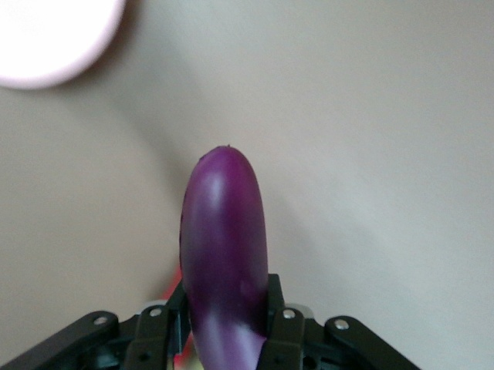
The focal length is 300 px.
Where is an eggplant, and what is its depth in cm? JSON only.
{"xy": [224, 252], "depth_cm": 11.4}
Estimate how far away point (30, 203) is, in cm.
31.3
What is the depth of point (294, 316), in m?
0.12
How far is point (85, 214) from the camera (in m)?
0.32
